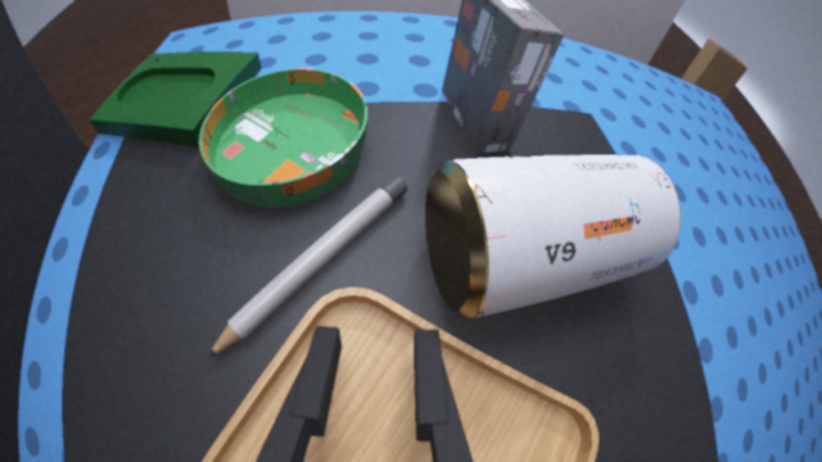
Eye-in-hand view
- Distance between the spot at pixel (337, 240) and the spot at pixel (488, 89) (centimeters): 11.8
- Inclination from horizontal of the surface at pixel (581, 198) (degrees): 10
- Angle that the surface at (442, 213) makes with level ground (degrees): 90
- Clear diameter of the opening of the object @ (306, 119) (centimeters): 10.0
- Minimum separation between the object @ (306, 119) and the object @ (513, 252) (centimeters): 4.8
